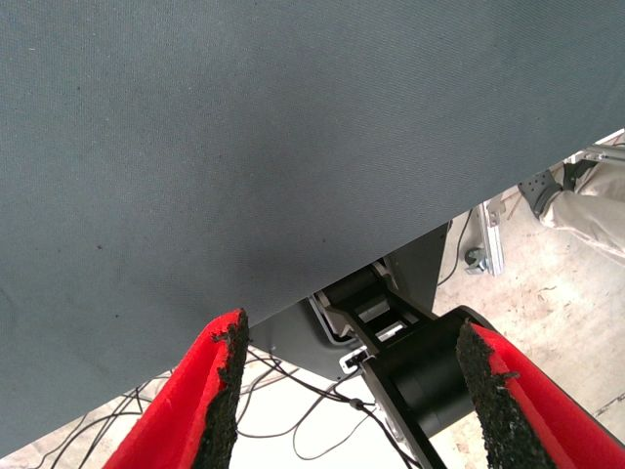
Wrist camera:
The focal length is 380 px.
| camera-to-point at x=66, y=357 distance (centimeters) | 19.0 |
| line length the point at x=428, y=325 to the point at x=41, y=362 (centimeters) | 45.1 |
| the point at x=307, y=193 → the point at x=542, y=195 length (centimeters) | 135.9 |
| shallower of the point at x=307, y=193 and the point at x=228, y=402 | point at x=228, y=402 |
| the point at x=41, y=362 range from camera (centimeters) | 18.7 |
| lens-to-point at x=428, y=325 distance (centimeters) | 52.7 |
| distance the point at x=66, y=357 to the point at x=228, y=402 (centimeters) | 16.0 |
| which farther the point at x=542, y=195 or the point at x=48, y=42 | point at x=542, y=195 |
